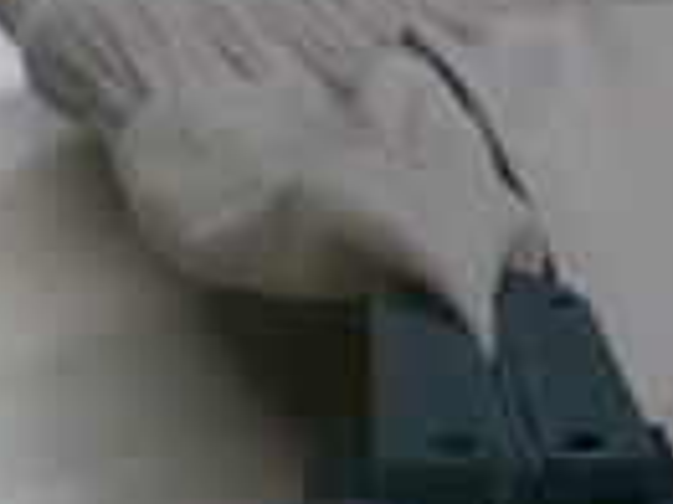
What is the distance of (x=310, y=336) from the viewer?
0.180m

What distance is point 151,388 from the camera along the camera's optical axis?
0.166 meters

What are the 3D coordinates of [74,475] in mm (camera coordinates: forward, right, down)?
(154, -36, 31)

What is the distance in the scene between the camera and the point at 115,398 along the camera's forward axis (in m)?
0.163

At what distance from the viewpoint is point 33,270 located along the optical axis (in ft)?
0.567

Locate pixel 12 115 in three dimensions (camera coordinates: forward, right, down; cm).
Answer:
(19.0, -5.4, -2.3)

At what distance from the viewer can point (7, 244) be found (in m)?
0.174

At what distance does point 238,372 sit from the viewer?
172mm

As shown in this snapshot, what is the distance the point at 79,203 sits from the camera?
183 mm

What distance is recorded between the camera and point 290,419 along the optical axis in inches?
6.66

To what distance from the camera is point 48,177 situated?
0.604 feet
